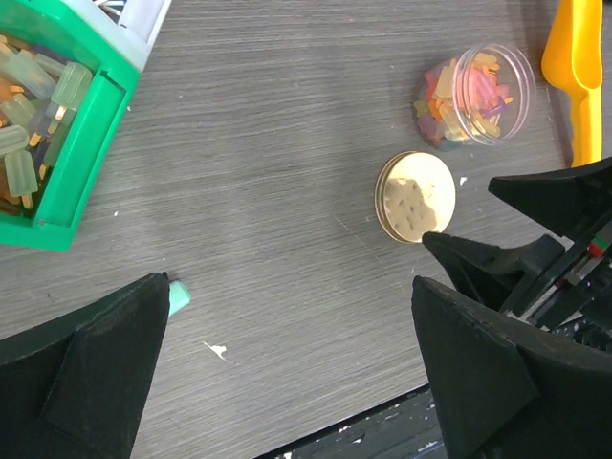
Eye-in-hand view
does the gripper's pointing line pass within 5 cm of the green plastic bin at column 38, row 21 No.
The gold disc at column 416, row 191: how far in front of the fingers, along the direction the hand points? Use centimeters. Approx. 18.5 cm.
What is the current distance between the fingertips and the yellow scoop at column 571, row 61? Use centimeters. Approx. 41.0 cm.
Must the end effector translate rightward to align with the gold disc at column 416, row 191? Yes.
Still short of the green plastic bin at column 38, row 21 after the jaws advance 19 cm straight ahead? No.
